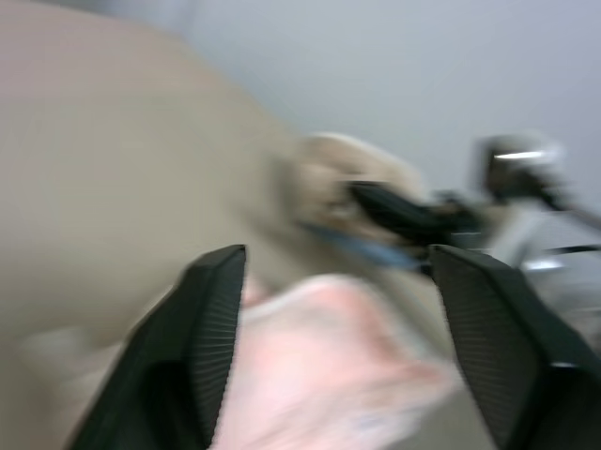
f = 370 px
Q1. What's the camera's distance to the surface at (469, 276)?
A1. 8.1 centimeters

Q2. Depth estimate for the surface at (490, 301), please.
A2. 7.1 centimeters

Q3. Work out how far the surface at (137, 339) is from the camera's viewpoint.
A3. 6.2 centimeters

Q4. How far back from the lens is the surface at (522, 290)?
A4. 7.0 centimeters

Q5. Which is more close to camera, the surface at (220, 388) or the surface at (408, 376)?
A5. the surface at (220, 388)

Q6. Quick one: depth of the surface at (480, 256)?
A6. 8.8 centimeters

